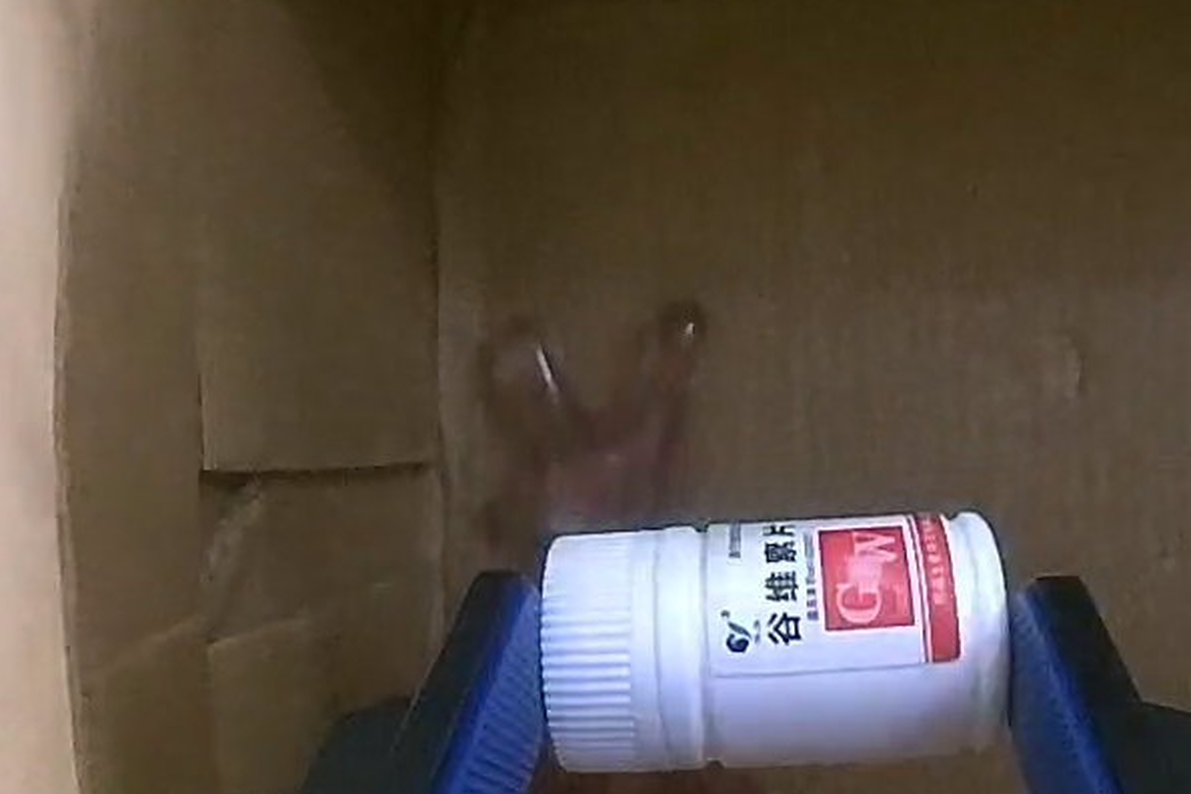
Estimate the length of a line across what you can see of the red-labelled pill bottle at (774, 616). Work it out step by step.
Actual span ≈ 2.5 cm
Edges: (770, 521), (782, 767)
Apparent span = √((782 - 770)² + (767 - 521)²) = 246 px
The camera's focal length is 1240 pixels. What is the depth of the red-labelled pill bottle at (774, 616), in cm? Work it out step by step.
Distance = focal length × actual span / apparent span = 1240 × 2.5 / 246 = 12.6 cm
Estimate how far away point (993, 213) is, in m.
0.202
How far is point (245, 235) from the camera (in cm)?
13.5
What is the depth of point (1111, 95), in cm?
20.3
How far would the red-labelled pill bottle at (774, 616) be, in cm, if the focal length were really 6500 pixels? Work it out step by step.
Distance = focal length × actual span / apparent span = 6500 × 2.5 / 246 = 66.1 cm
